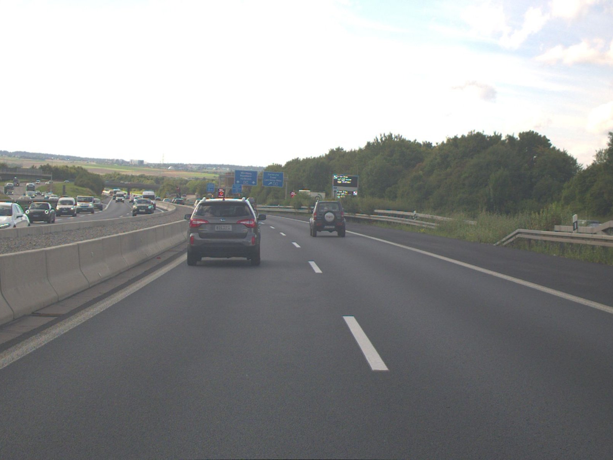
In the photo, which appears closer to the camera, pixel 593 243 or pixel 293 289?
pixel 293 289

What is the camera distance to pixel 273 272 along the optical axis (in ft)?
96.0

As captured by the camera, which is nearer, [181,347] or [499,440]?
[499,440]

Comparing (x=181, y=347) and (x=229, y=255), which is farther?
(x=229, y=255)

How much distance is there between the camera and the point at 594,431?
9009mm

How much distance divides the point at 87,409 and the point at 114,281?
16.3 meters

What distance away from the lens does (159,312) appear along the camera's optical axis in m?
18.4

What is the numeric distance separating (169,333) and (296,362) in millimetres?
3256

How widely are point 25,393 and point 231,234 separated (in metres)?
20.6

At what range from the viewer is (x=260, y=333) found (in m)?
15.5

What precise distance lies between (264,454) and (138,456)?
78 centimetres

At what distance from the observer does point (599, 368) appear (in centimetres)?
1240

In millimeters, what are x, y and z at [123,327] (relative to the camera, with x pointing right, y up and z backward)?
(-2254, -1197, -16116)

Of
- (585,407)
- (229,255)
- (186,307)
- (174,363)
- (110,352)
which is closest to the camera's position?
(585,407)

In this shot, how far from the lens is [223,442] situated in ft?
28.0

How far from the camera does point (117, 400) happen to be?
10.3m

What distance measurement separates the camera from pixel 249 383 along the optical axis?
37.2 ft

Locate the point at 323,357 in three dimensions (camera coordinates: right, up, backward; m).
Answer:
(0.18, -1.28, -13.29)

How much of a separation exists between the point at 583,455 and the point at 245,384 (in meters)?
3.73

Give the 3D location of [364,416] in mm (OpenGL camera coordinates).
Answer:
(427, -1360, -9665)

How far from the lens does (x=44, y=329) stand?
16355 millimetres

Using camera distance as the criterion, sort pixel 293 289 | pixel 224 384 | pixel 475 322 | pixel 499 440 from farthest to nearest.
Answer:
pixel 293 289 → pixel 475 322 → pixel 224 384 → pixel 499 440

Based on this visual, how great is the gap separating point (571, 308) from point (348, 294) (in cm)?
447
